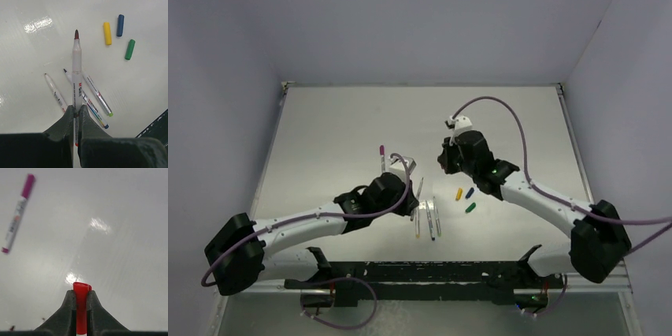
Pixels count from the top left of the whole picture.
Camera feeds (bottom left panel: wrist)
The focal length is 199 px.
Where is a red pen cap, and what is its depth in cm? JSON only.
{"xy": [80, 306], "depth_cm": 12.1}
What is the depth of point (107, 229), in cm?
29.8
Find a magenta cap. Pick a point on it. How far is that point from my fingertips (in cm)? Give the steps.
Where the fingertips would meet: pixel (82, 294), depth ≈ 15.0 cm
Magenta cap: pixel (28, 186), depth ≈ 33.1 cm
Ahead = object depth - fingertip depth = 33.1 - 15.0 = 18.1 cm
Right of the fingertips ≈ -9.2 cm
Down from the fingertips ≈ -16.1 cm
Total distance = √(ahead² + right² + down²) = √(18.1² + (-9.2)² + (-16.1)²) = 25.9 cm
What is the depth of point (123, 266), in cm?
28.7
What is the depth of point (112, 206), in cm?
30.0
